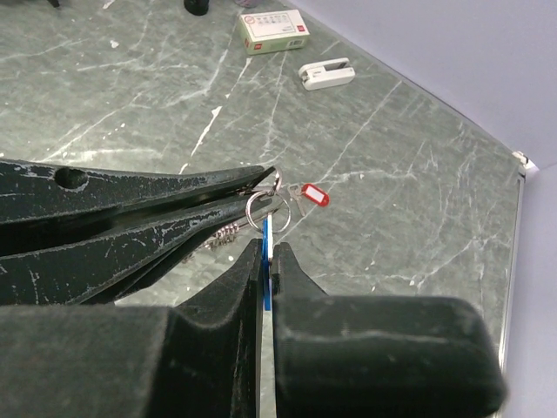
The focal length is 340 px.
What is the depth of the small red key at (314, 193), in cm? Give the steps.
Actual span ≈ 4.8 cm
Edges: (303, 187), (328, 202)
Span in pixels = √((328 - 303)² + (202 - 187)²) = 29 px
Depth = focal length × actual span / span in pixels = 340 × 4.8 / 29 = 56.3 cm
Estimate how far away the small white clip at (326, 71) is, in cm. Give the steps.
Actual span ≈ 4.4 cm
Edges: (324, 61), (329, 86)
Span in pixels = √((329 - 324)² + (86 - 61)²) = 25 px
Depth = focal length × actual span / span in pixels = 340 × 4.4 / 25 = 59.8 cm
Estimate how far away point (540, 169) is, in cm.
76.3
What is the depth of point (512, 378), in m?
0.589
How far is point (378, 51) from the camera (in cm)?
68.8
